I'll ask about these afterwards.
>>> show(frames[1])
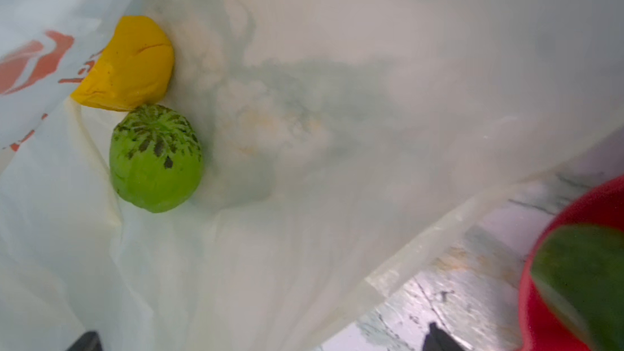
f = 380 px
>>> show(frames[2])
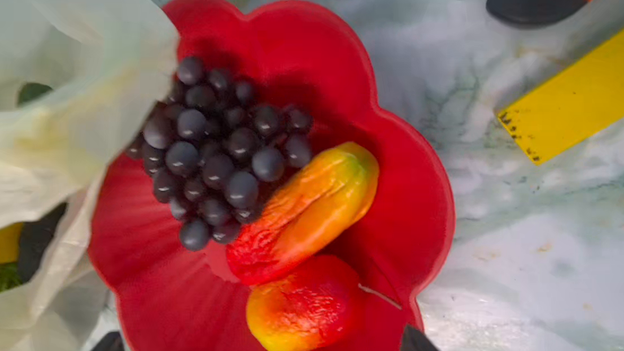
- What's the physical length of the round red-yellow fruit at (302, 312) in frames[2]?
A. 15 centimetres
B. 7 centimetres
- B.
